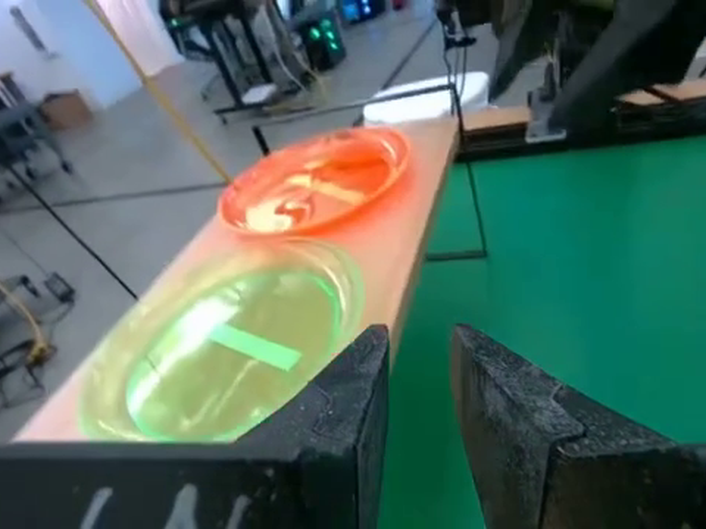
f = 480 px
Query: The shelf at [393, 279] is how far from the camera?
Result: From the lens, the shelf at [393, 279] is about 0.27 metres away.
Query: If you stretched a string from the shelf at [393, 279] straight to the surface at [61, 321], how long would it be?
Result: A straight line from the shelf at [393, 279] to the surface at [61, 321] would be 2.45 metres long.
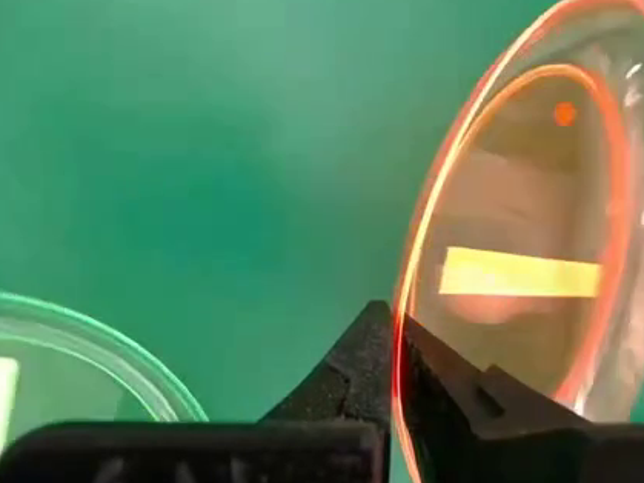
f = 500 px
Query: The yellow bar at [518, 274] is how far from the camera?
Result: From the lens, the yellow bar at [518, 274] is about 0.16 metres away.
Query: If you stretched a string from the surface at [643, 383] straight to the yellow bar at [518, 274], how long would it be?
Result: A straight line from the surface at [643, 383] to the yellow bar at [518, 274] would be 0.10 metres long.
